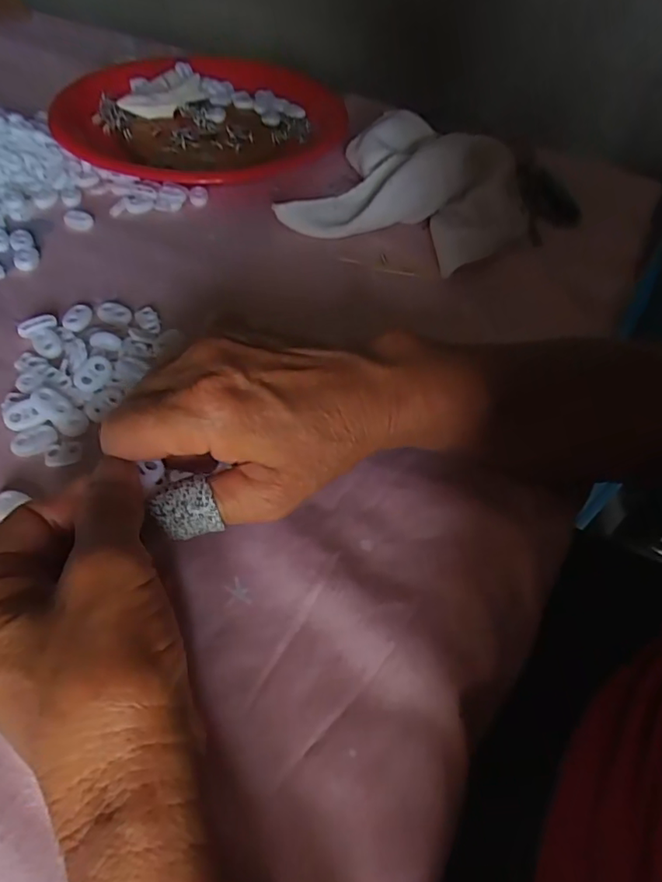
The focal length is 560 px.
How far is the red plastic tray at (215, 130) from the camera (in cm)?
51.9
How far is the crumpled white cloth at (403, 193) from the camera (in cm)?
43.4
